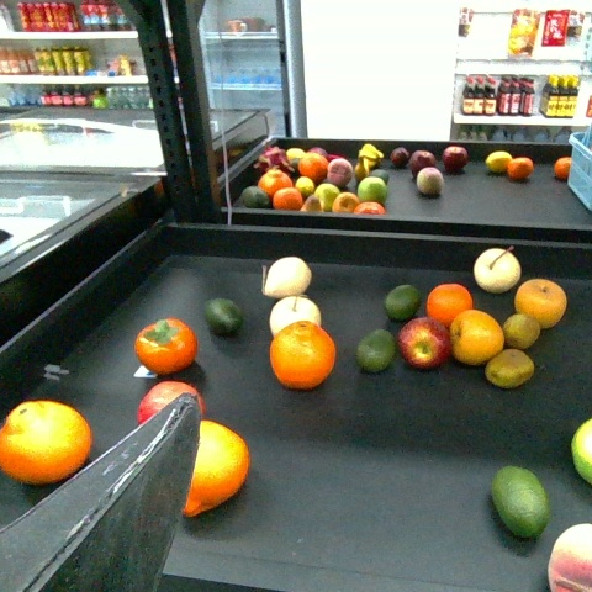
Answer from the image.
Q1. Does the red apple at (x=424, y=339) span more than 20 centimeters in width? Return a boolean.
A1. False

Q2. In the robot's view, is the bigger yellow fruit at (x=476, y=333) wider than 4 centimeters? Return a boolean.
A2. True

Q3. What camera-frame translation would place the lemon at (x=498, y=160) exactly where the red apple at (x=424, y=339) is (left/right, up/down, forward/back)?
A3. 37.5 centimeters to the left, 52.9 centimeters down and 90.1 centimeters back

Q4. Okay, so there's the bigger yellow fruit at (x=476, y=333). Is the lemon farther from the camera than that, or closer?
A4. Farther

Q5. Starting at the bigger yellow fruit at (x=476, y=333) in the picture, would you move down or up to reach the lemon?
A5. Up

